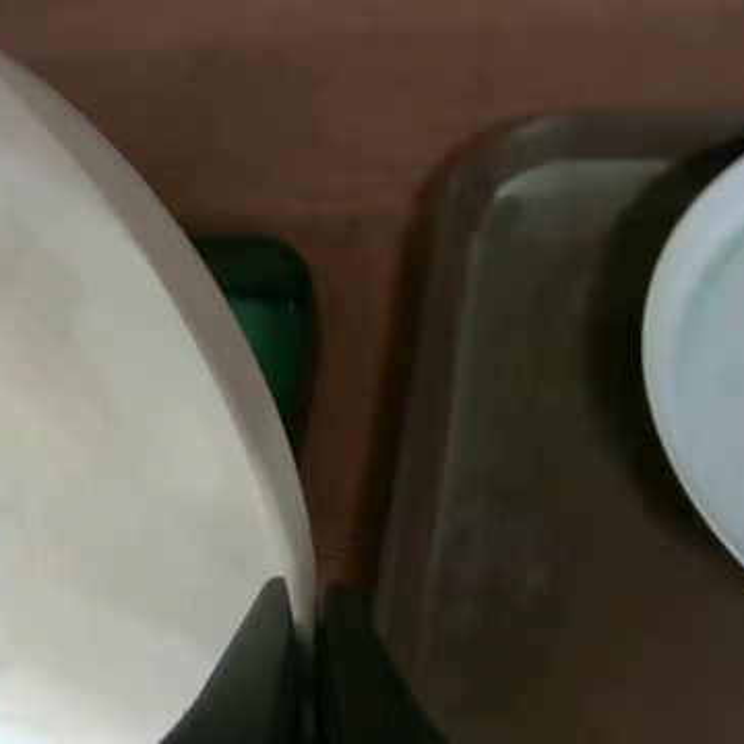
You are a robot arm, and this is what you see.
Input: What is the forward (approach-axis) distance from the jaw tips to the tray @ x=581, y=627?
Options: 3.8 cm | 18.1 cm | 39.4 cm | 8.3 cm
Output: 8.3 cm
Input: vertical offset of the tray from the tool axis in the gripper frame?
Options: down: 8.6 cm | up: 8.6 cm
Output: down: 8.6 cm
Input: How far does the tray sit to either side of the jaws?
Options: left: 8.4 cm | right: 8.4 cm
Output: right: 8.4 cm
